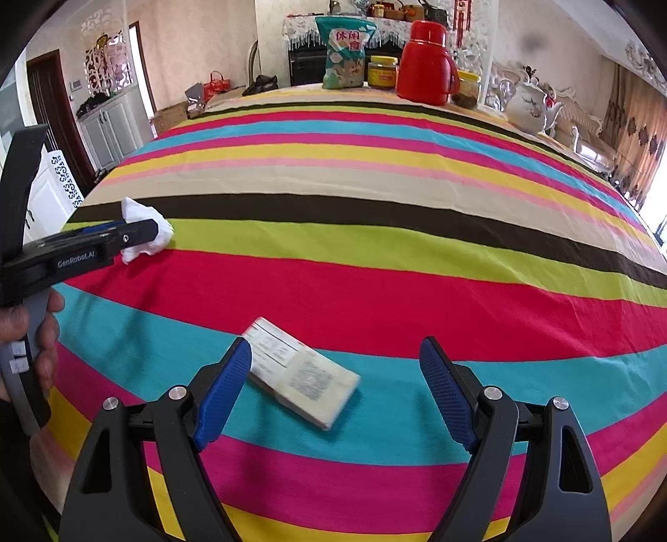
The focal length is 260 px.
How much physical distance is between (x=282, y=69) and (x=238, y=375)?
2.65m

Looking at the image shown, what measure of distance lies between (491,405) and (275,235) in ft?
0.63

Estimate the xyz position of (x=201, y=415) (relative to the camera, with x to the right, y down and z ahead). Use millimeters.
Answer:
(-43, 45, 65)

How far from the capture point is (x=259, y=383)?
0.12 m

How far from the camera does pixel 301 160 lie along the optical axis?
29.3 centimetres

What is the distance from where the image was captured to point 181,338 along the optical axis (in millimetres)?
150

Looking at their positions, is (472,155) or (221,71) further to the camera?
(221,71)

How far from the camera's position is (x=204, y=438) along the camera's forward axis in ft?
0.20

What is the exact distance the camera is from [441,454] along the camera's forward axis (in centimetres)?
10.5

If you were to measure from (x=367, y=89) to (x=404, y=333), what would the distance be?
702mm

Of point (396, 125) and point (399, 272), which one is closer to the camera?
point (399, 272)

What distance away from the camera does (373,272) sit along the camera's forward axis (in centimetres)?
18.3

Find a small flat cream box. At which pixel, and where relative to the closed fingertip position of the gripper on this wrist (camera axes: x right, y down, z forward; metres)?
(302, 373), offset (-0.018, 0.013, -0.006)

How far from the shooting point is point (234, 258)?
194 mm

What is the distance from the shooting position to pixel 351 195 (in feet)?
0.80

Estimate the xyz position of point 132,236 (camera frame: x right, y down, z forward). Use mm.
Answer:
(-157, -30, 151)

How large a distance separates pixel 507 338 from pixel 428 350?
0.09 m

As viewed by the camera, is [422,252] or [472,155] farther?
[472,155]

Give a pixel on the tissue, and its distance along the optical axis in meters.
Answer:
(164, 231), 0.194 meters
